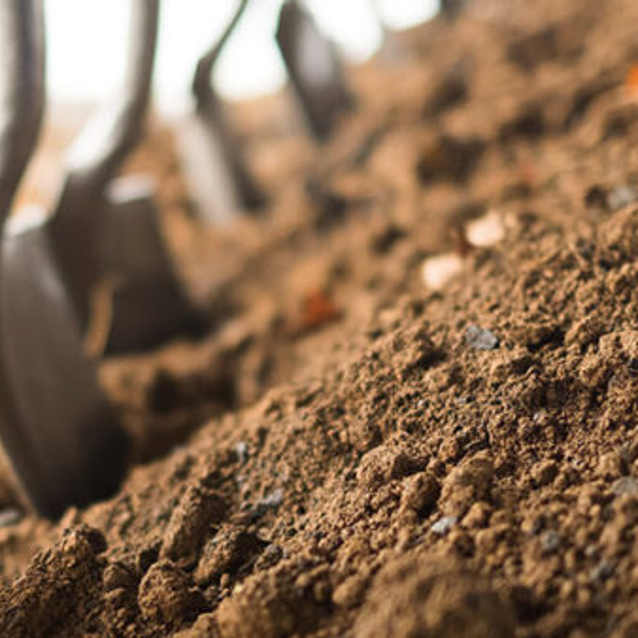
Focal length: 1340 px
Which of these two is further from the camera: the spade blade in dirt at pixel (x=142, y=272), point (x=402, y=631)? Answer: Probably the spade blade in dirt at pixel (x=142, y=272).
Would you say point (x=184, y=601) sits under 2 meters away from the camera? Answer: yes
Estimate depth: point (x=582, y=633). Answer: It's 58.2 centimeters away.
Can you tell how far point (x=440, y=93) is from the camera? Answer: Estimated at 154.8 centimeters.
